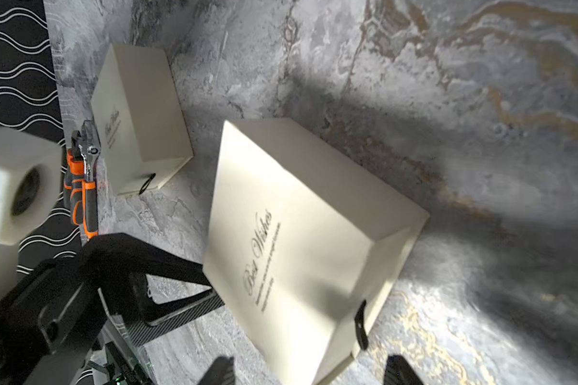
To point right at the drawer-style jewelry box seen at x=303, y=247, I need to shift 0 inches left and 1 inch up.
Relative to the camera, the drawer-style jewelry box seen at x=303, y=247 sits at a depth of 4 inches.
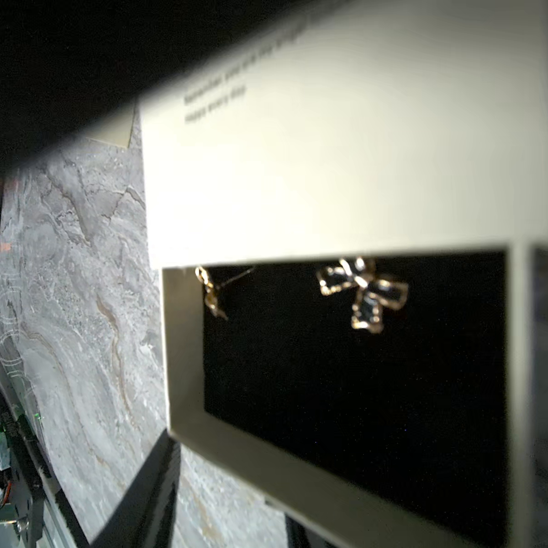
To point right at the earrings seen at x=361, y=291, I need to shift 1 inch right and 2 inches up.
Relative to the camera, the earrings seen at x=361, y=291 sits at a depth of 3 inches.
